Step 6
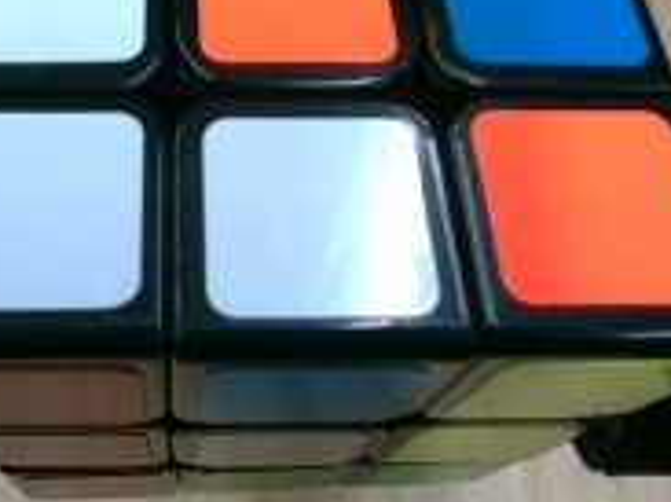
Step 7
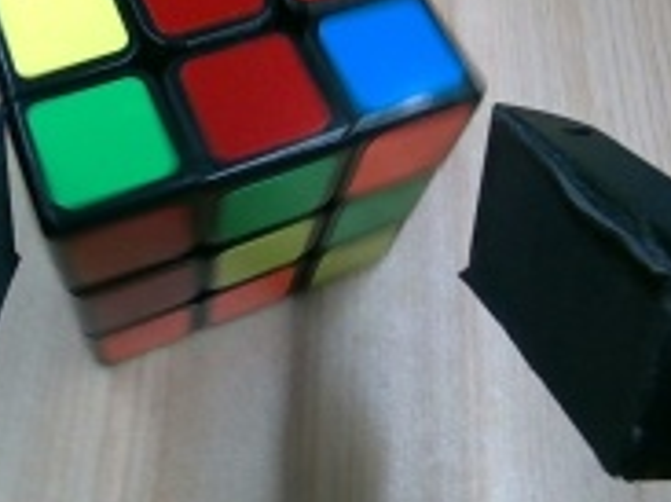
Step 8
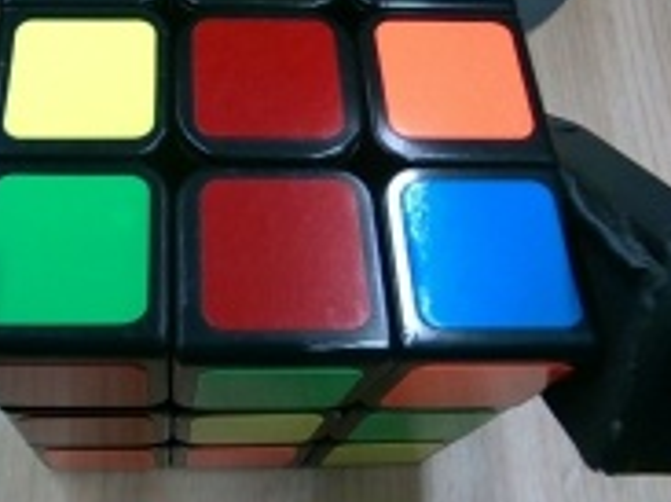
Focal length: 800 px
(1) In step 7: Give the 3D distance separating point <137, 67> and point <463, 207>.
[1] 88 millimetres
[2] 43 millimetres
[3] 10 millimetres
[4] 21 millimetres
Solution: 1
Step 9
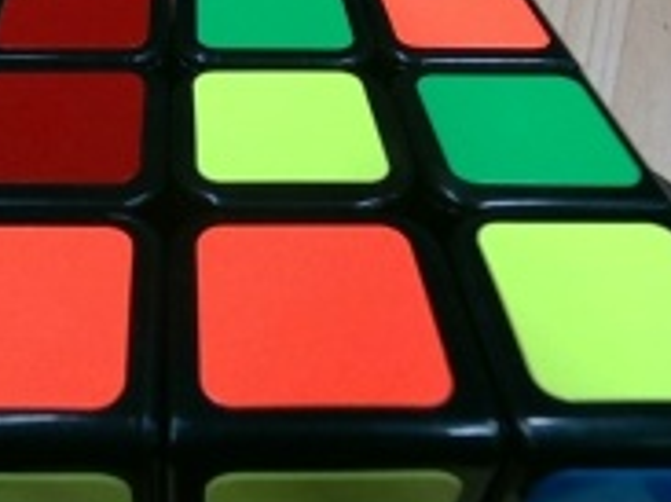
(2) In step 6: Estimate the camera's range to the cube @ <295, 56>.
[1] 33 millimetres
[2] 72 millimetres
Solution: 2
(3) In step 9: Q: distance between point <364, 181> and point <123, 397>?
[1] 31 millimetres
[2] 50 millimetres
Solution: 1
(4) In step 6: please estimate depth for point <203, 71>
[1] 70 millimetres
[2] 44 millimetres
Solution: 1
